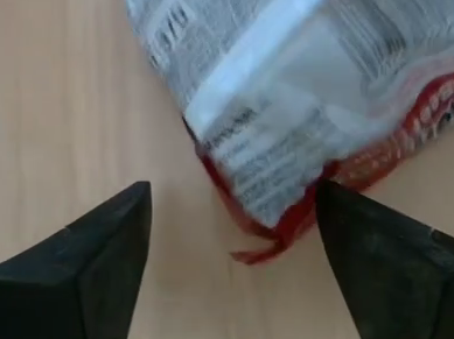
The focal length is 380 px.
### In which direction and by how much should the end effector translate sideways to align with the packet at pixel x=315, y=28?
right 16 mm

